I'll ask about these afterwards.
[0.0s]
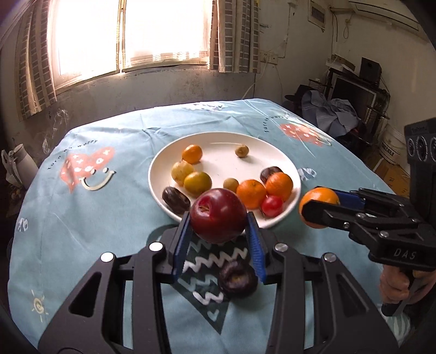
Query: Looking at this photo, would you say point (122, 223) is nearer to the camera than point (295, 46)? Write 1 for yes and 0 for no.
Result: 1
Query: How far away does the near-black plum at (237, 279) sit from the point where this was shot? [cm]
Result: 15.1 centimetres
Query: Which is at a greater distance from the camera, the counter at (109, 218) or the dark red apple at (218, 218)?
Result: the counter
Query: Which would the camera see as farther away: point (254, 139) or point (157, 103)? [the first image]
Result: point (157, 103)
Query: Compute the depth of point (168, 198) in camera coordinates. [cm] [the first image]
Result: 20.7 centimetres
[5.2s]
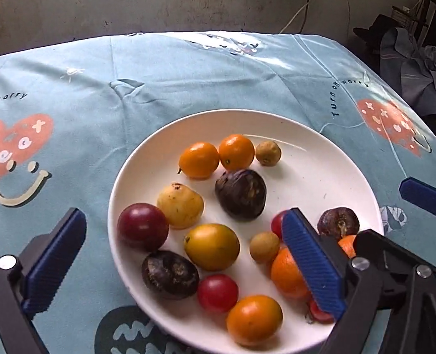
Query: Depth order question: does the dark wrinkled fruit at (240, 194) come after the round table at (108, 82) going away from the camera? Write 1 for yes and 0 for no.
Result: 0
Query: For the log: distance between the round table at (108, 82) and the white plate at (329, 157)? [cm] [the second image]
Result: 30.6 centimetres
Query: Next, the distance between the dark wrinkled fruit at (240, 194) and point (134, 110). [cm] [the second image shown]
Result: 17.1 centimetres
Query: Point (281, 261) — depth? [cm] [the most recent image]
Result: 18.4 centimetres
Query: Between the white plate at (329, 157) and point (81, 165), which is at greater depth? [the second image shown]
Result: the white plate at (329, 157)
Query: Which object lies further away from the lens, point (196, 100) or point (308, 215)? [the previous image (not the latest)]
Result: point (196, 100)
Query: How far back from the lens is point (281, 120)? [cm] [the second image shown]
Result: 29.1 centimetres
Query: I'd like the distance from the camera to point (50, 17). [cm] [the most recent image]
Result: 64.9 centimetres
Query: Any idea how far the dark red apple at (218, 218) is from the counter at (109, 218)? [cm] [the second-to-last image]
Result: 19.8 centimetres
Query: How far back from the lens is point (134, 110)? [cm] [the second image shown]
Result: 29.1 centimetres
